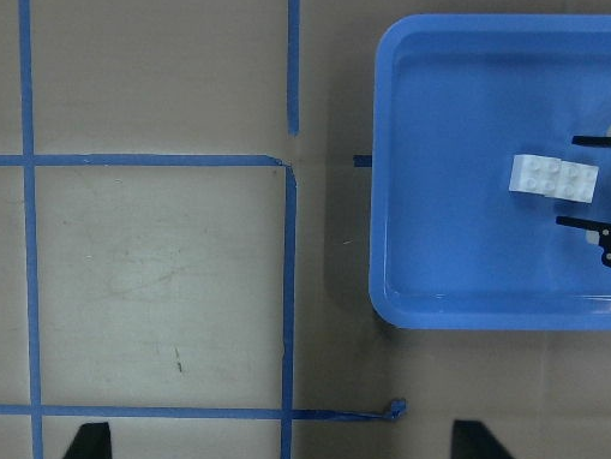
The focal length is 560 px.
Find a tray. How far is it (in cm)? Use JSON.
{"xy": [429, 177], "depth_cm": 50.3}
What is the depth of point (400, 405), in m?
0.527
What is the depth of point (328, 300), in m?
0.519
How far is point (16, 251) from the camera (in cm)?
52.2
